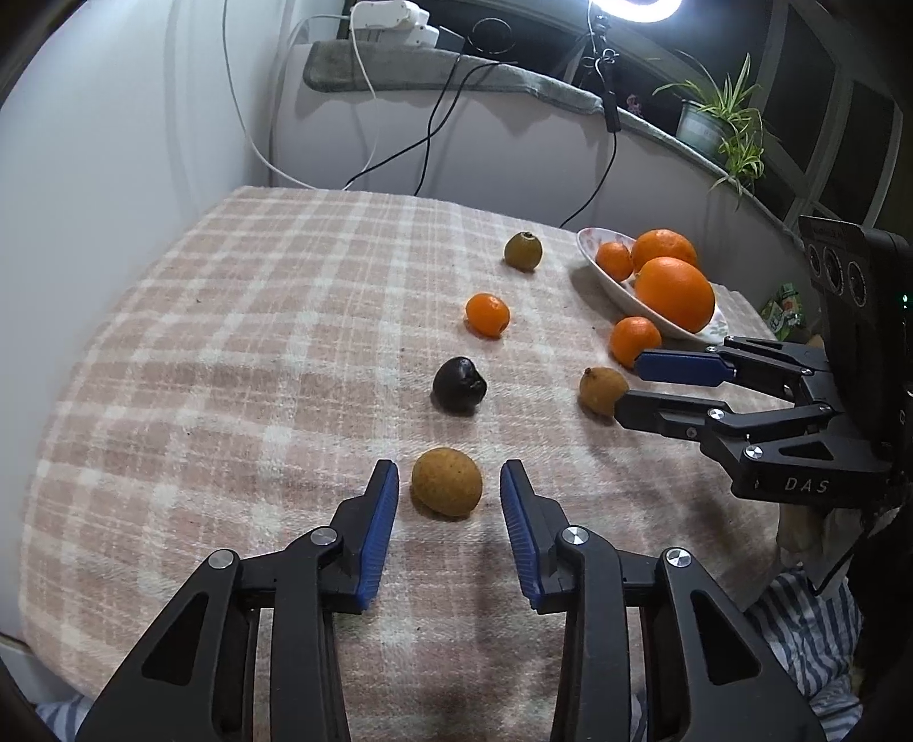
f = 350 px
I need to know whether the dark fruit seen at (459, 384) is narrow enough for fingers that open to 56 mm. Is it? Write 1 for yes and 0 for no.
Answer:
1
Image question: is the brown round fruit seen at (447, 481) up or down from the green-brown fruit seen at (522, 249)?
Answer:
down
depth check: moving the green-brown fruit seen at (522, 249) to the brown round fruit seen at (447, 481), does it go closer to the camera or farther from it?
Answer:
closer
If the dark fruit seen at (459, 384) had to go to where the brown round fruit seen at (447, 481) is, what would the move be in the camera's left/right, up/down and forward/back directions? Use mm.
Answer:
left: 6 mm; down: 34 mm; back: 39 mm
